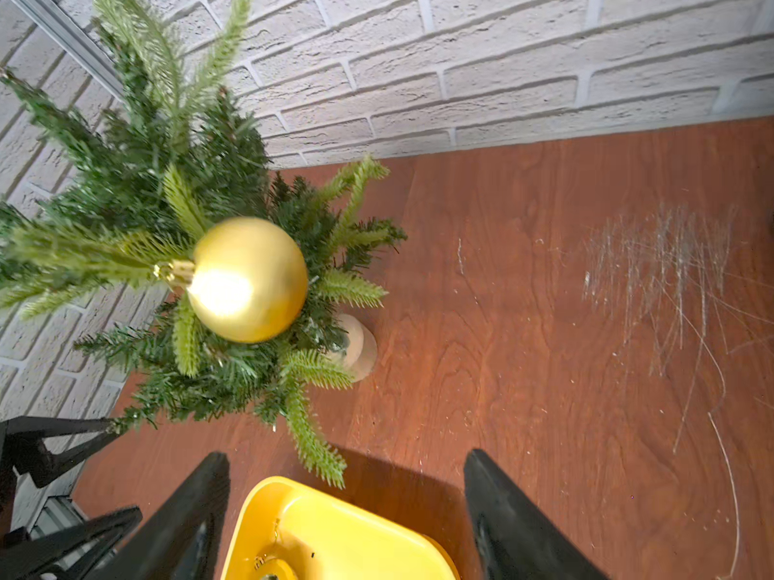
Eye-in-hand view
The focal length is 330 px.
the matte gold ball seen at (248, 288) grasp width:
5.3 cm.
the matte gold ball seen at (248, 288) depth (from camera):
14.5 cm.
